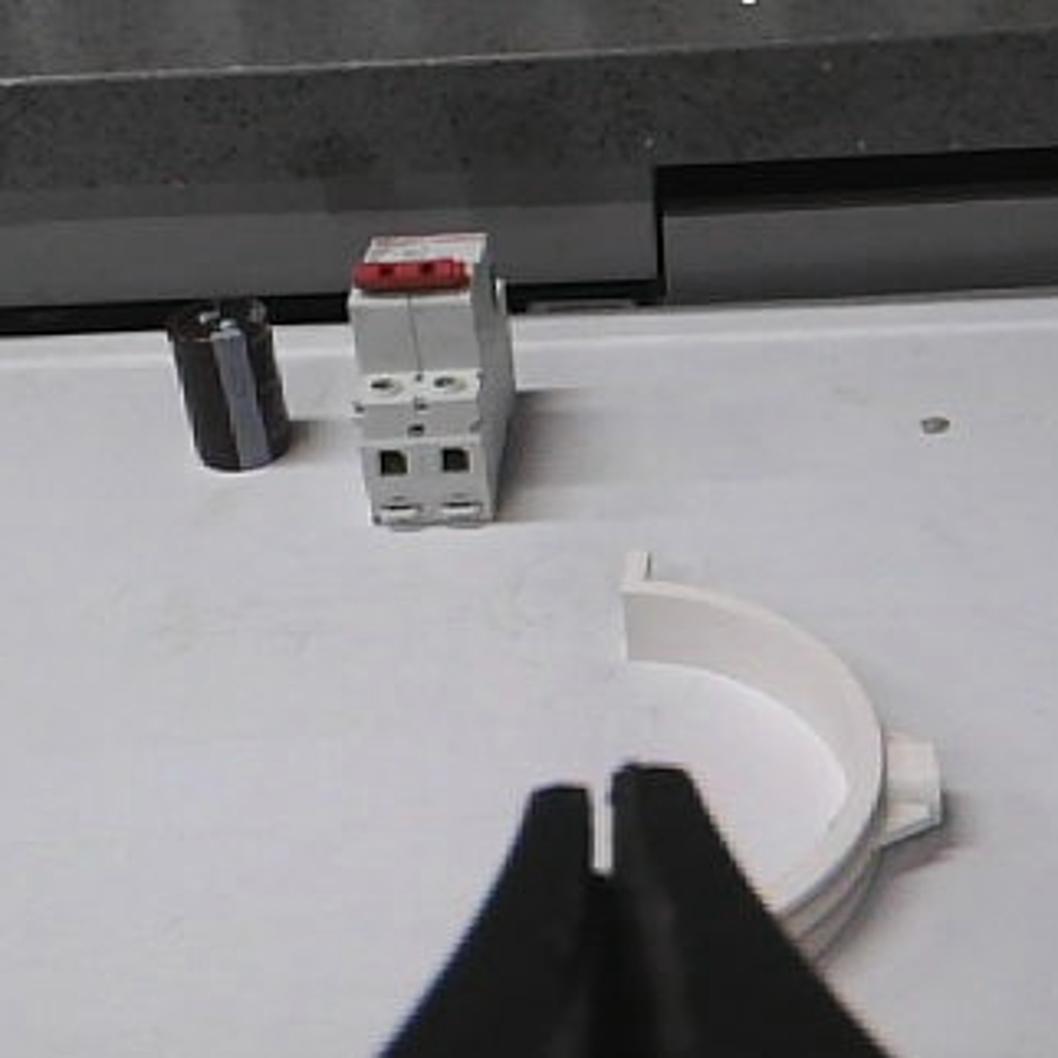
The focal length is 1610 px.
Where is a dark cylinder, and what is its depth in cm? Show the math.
Position in the image: (221, 336)
Endpoints: (214, 304), (250, 468)
Size in pixels = sqrt((250 - 214)^2 + (468 - 304)^2) = 168 px
Actual size: about 5.1 cm
Depth = focal length * actual size / size in pixels = 1610 * 5.1 / 168 = 48.9 cm
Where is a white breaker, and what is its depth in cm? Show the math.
Position in the image: (425, 300)
Endpoints: (424, 238), (444, 524)
Size in pixels = sqrt((444 - 424)^2 + (524 - 238)^2) = 287 px
Actual size: about 8.3 cm
Depth = focal length * actual size / size in pixels = 1610 * 8.3 / 287 = 46.6 cm
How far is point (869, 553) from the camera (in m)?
0.44
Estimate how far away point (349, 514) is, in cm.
47.6
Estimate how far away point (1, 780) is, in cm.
38.7
